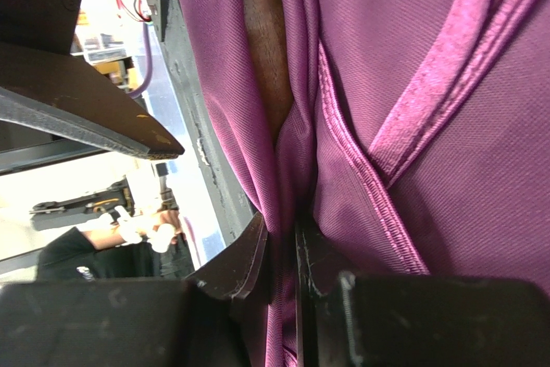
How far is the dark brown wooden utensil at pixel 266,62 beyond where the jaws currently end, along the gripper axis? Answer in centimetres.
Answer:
The dark brown wooden utensil at pixel 266,62 is 1.3 centimetres ahead.
